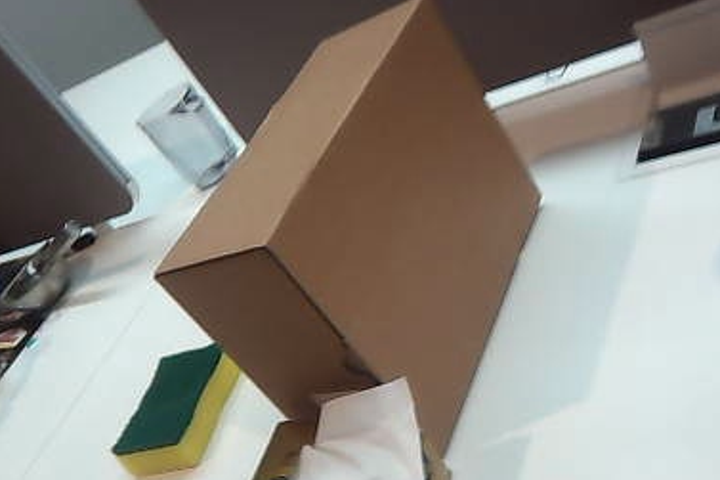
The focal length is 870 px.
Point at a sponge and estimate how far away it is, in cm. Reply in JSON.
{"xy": [167, 436], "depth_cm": 63.4}
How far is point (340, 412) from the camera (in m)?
0.467
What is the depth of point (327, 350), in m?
0.456
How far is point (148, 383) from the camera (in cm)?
77.3
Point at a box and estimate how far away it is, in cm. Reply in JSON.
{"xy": [350, 259], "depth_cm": 45.7}
